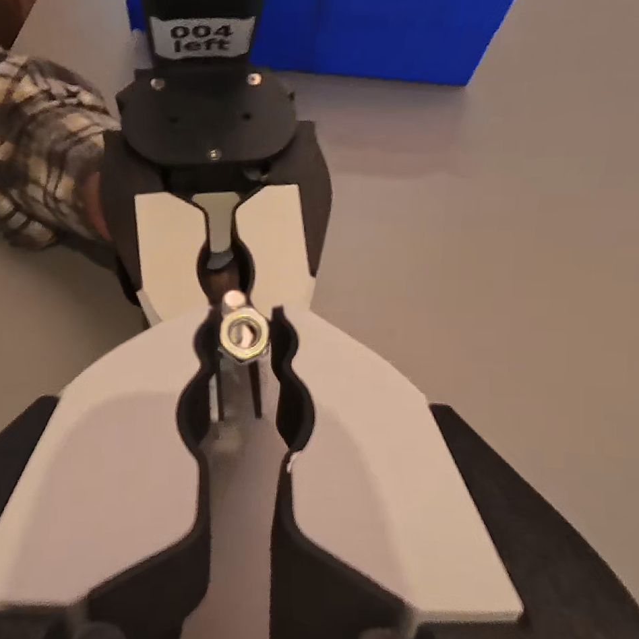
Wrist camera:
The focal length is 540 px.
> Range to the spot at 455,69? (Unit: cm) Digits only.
47.8
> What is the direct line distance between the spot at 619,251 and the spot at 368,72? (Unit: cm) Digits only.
24.0
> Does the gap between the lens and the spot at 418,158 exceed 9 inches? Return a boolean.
True
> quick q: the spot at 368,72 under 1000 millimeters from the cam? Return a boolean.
True
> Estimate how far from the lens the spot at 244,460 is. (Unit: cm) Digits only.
29.0
